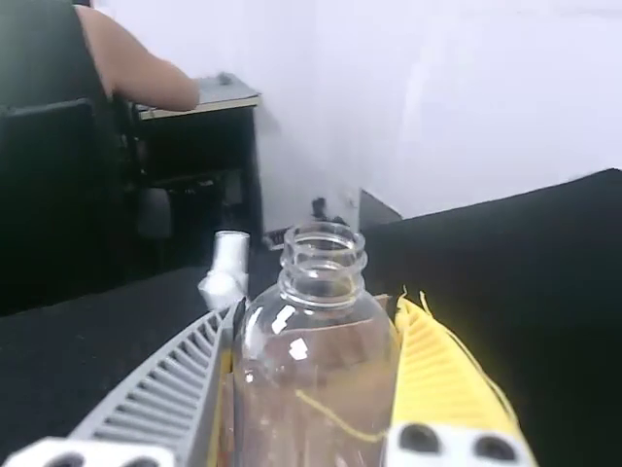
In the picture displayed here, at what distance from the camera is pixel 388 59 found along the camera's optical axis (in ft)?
3.869

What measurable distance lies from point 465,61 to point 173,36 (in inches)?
42.34

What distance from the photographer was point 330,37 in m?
1.413

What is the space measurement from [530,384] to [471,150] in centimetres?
72.7

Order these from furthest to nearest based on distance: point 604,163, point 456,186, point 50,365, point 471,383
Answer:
1. point 456,186
2. point 604,163
3. point 50,365
4. point 471,383

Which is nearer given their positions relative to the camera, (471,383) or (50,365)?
(471,383)

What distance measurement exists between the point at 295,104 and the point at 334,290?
162.1 centimetres

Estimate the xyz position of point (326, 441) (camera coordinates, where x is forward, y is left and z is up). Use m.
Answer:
(0.107, -0.006, -0.051)

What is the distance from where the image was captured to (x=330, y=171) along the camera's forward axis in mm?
1676

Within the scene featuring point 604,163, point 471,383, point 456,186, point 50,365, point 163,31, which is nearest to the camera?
point 471,383

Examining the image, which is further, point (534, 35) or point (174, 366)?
point (534, 35)

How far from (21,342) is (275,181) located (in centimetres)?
138.2

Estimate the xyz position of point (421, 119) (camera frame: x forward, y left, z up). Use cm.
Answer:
(110.8, -30.4, 27.2)

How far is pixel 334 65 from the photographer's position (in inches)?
56.51

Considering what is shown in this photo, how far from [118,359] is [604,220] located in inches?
23.33

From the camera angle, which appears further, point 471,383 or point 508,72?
point 508,72

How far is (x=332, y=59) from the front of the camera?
1.437m

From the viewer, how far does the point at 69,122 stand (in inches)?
24.39

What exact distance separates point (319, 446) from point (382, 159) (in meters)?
1.258

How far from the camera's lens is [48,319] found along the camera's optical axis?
47.3 cm

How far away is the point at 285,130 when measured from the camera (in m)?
1.698

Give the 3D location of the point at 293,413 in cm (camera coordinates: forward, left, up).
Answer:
(10.7, 0.2, -4.5)

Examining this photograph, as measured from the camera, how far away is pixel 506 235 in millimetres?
554
